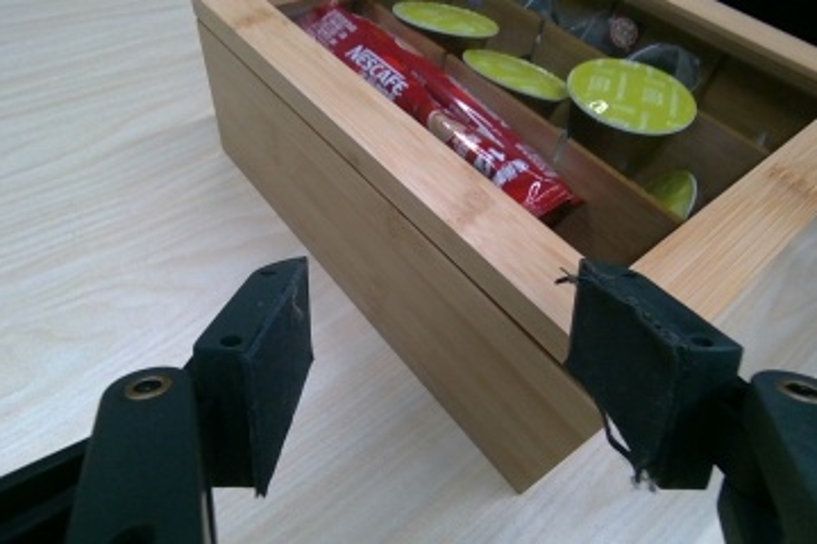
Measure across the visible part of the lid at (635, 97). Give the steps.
True span ≈ 5.3 cm
Edge pixels: (567, 80), (695, 112)
Span in pixels = sqrt((695 - 567)^2 + (112 - 80)^2) = 132 px
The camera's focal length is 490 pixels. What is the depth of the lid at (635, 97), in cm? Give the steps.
Depth = focal length * true span / span in pixels = 490 * 5.3 / 132 = 19.7 cm
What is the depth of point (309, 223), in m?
0.22
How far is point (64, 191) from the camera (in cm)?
24.6
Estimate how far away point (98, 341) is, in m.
0.20
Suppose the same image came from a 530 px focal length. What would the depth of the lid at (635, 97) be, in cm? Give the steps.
Depth = focal length * true span / span in pixels = 530 * 5.3 / 132 = 21.3 cm
